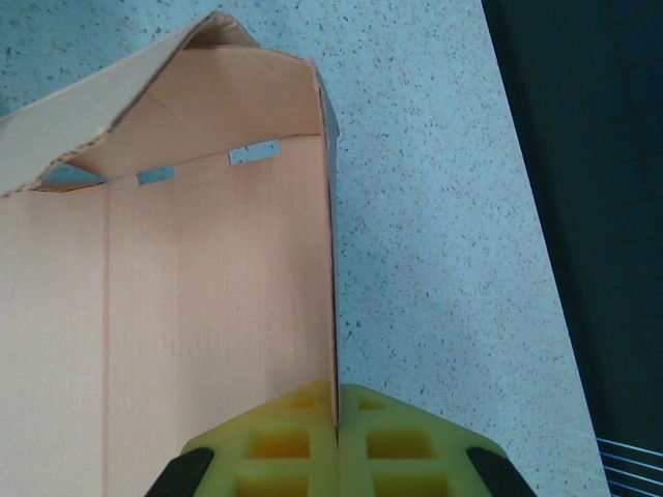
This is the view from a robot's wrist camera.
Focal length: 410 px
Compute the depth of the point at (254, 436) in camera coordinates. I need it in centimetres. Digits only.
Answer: 7.0
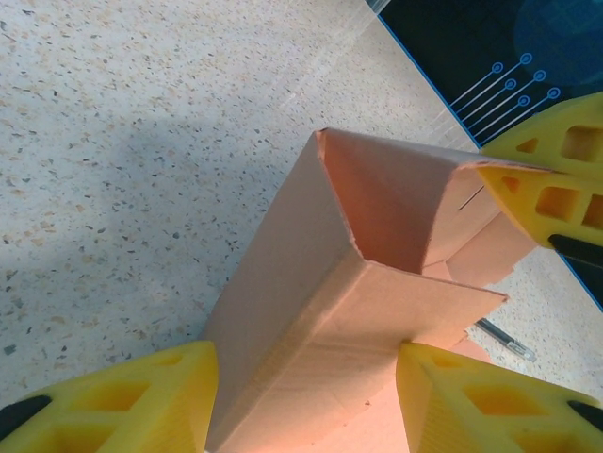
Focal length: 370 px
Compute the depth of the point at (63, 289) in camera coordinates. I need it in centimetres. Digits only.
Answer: 13.1
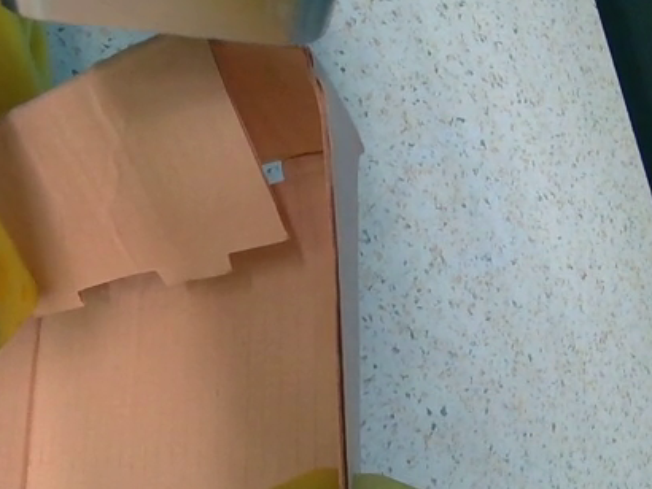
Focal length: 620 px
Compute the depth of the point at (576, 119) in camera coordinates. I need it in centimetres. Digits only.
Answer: 37.5
